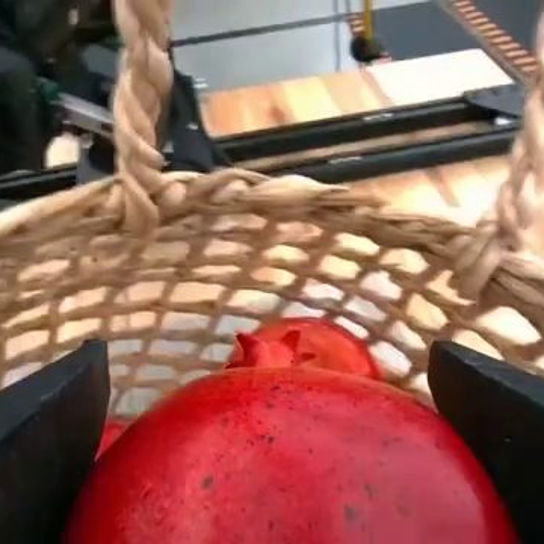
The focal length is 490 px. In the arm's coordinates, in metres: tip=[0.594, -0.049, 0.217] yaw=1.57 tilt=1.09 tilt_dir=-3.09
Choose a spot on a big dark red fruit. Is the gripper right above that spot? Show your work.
Big dark red fruit: pixel (286, 454)
Going straight down, the gripper lands: below the image
Error right in the image ≈ 0.000 m
Error up in the image ≈ -0.032 m (as if seen from straight overhead; perspective puts the point's pixel above the landing spot)
Image right, in the arm's axes = (cos(yaw), sin(yaw)) = (cos(1.57), sin(1.57)) = (0.001, 1.000)
Image up, in the arm's axes = (-sin(yaw), cos(yaw)) = (-1.000, 0.001)
Move = error right × image right + error up × image up = 0.000 × (0.001, 1.000) + (-0.032) × (-1.000, 0.001) = (0.032, 0.000) m
Target = tip + move = (0.594, -0.049) + (0.032, 0.000) = (0.626, -0.049) m
Distance to move = √(0.032² + 0.000²) = 0.032 m
Lined up (within 0.02 m)? 0.032 ≥ 0.02, so no
